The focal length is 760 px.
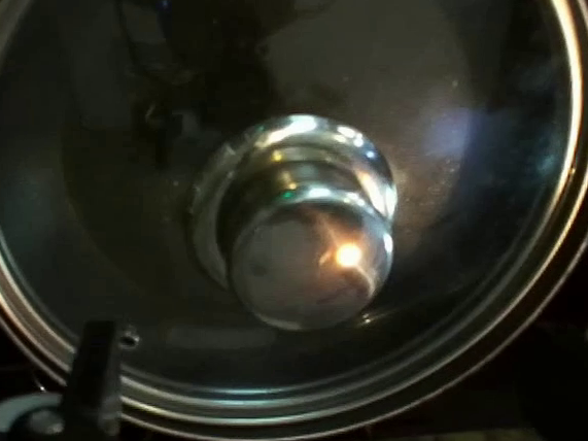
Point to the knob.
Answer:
(311, 262)

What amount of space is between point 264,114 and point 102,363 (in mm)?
122

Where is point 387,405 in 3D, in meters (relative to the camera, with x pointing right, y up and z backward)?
(0.033, -0.066, -0.273)

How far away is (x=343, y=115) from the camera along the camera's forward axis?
0.783ft

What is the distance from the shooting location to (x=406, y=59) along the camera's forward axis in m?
0.23

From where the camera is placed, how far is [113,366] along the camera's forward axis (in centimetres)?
13.3

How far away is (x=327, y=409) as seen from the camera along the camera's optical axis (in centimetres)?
27.2

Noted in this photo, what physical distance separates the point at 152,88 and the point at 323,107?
52 mm

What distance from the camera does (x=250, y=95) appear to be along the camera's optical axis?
0.759ft

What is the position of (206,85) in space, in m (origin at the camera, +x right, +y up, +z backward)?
(-0.026, 0.040, -0.227)

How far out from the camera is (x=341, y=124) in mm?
239

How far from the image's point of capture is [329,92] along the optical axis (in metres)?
0.23

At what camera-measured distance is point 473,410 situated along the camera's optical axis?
1.375 ft
